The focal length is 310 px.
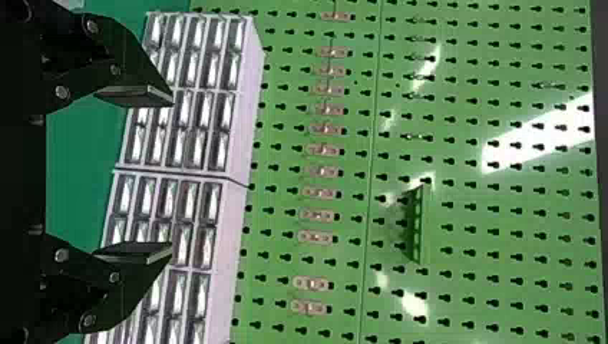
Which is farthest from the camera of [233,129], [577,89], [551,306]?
[577,89]

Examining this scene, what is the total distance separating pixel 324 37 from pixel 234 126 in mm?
361

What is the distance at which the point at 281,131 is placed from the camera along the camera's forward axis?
73.7 cm

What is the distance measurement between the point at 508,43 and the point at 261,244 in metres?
0.756

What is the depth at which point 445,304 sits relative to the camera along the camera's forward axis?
65.4cm

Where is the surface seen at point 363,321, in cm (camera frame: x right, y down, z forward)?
(12.4, 31.4, 65.9)

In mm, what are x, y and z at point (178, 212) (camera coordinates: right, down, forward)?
(-228, 68, 555)

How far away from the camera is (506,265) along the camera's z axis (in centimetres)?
66.0

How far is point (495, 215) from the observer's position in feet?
2.221

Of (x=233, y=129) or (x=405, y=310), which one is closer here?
(x=233, y=129)

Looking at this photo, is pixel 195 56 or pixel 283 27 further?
pixel 283 27

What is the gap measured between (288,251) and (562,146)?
66.6 cm

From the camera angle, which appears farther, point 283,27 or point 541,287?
point 283,27

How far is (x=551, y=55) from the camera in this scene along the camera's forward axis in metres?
0.728

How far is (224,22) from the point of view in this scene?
61.9 centimetres

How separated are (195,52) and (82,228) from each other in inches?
15.05

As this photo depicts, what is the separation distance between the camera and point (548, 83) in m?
0.717

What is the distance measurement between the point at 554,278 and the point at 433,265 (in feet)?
0.827

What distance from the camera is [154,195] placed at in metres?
0.565

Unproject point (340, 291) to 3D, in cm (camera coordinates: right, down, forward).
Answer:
(7.6, 25.4, 67.1)

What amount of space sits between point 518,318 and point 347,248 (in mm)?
382

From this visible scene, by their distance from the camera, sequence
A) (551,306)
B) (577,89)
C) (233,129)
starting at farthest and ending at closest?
(577,89) → (551,306) → (233,129)

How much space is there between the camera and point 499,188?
0.686 m
